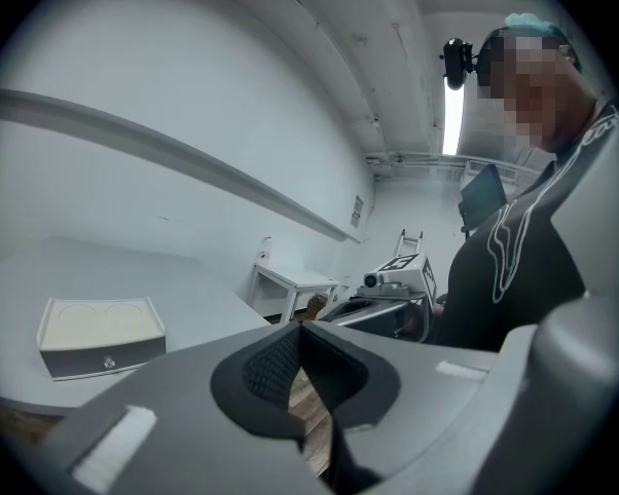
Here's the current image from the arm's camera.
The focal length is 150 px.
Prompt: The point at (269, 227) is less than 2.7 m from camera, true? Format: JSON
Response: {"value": true}

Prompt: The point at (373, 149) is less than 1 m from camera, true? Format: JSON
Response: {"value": false}

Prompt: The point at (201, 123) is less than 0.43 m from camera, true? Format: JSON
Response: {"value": false}

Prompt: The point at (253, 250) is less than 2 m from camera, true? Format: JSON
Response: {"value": true}

